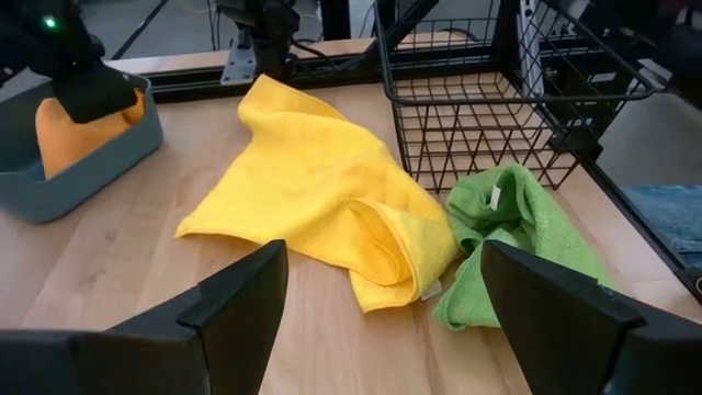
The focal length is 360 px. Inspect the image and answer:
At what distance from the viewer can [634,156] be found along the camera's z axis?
64.91 inches

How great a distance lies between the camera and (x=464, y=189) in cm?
32.6

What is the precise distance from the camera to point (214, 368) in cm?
6.3

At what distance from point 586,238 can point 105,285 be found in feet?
1.490

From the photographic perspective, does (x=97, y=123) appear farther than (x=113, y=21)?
No

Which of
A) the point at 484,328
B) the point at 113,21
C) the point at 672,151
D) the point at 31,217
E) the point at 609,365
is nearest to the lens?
the point at 609,365

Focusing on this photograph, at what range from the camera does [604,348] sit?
0.061 meters

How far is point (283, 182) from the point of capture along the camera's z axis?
0.402 metres

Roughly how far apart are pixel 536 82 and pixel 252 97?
391 millimetres

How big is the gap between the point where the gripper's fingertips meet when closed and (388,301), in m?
0.183

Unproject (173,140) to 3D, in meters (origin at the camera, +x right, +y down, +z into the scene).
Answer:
(-0.245, -0.082, 0.482)

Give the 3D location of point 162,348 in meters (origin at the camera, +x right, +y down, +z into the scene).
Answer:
(-0.027, 0.021, 0.050)

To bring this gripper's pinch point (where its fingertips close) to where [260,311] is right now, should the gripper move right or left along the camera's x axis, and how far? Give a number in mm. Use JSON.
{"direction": "left", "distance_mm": 32}

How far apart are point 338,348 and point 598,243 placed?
0.261 meters

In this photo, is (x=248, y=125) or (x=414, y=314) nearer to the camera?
(x=414, y=314)

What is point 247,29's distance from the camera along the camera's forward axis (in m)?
0.510

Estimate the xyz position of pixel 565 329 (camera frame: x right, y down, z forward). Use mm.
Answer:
(42, 26, 70)

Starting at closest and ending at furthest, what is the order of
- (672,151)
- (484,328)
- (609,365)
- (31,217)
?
(609,365)
(484,328)
(31,217)
(672,151)

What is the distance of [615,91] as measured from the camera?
60.4cm

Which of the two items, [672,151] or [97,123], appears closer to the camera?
[97,123]

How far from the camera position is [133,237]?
0.365 metres

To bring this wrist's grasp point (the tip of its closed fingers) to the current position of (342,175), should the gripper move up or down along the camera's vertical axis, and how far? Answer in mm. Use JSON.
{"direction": "up", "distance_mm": 45}

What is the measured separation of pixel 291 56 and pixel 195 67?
181 mm

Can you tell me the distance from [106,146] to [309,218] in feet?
0.848

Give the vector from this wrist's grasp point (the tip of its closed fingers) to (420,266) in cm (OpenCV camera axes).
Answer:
(4.3, 3.3, 17.3)

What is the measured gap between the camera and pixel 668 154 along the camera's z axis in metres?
1.651

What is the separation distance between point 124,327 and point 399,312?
0.256 m
